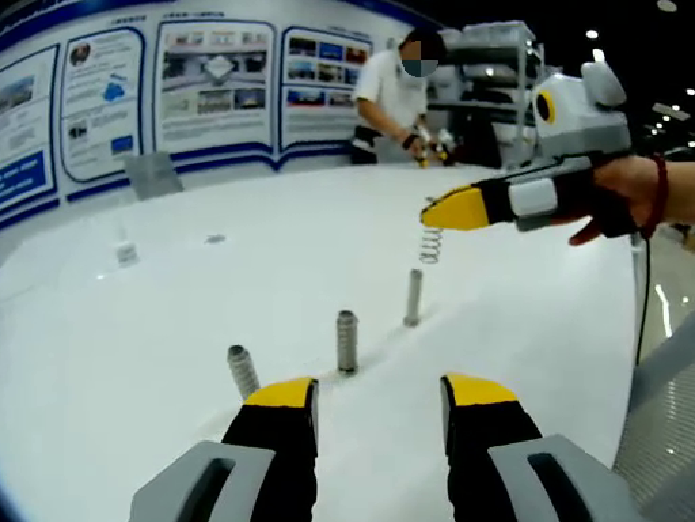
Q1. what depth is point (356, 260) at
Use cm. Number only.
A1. 41.3

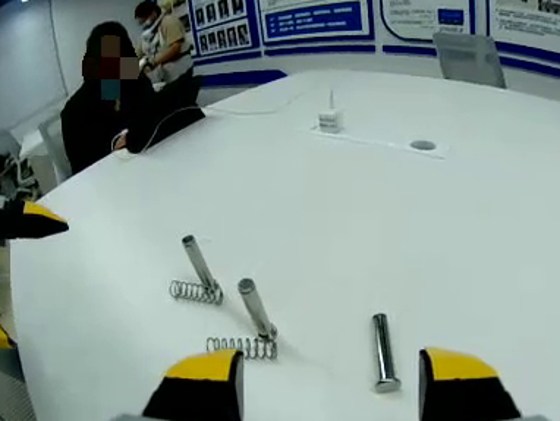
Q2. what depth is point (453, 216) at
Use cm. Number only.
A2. 29.0

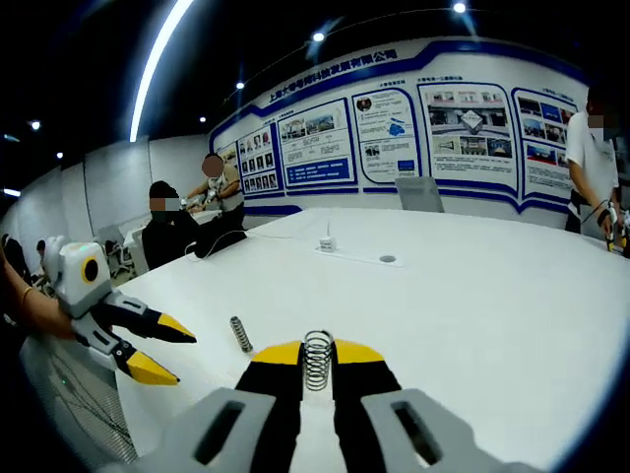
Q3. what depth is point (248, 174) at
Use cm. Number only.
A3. 352.4

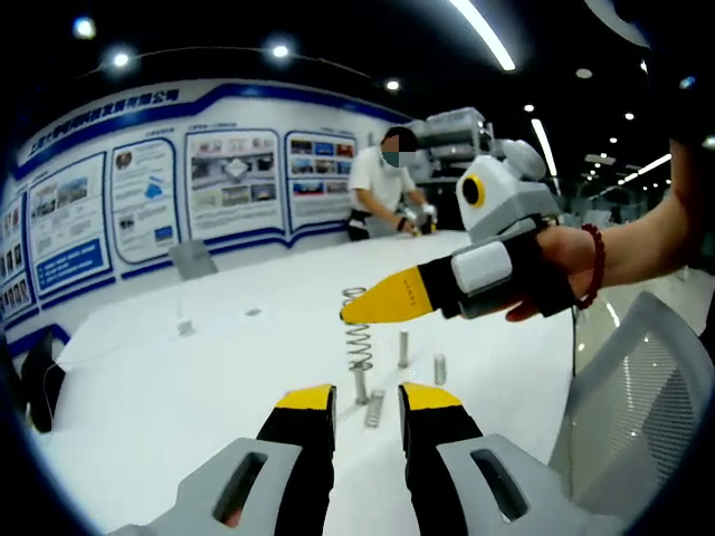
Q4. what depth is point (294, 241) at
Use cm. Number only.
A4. 243.8

